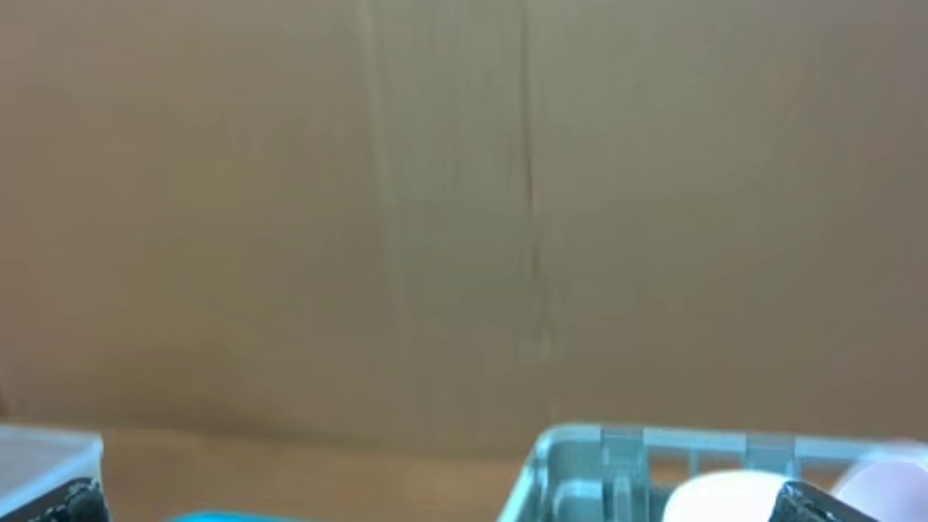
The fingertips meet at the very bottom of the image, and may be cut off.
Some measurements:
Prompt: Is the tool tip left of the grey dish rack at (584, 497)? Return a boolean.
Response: True

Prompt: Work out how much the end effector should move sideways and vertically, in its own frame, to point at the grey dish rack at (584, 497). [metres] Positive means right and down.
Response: 0.105, 0.287

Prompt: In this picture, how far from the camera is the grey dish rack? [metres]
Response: 0.494

